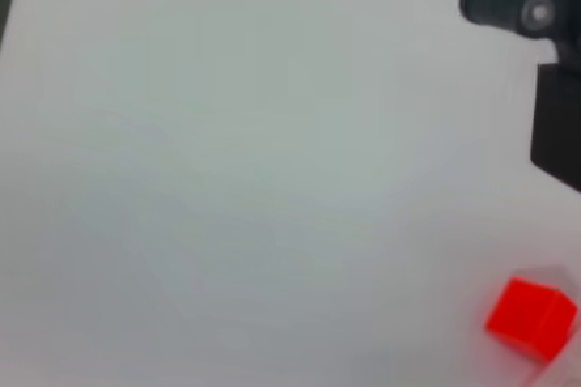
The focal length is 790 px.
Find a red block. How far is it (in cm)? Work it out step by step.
Pixel: (531, 318)
Edge pixels: (517, 348), (550, 288)
Size in the image = √((550 - 517)² + (348 - 288)²) = 68 px
Physical size ≈ 1.7 cm
Depth = focal length × physical size / size in the image = 790 × 1.7 / 68 = 19.8 cm
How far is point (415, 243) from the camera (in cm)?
21.4
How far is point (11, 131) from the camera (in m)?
0.23
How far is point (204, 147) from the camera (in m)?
0.23
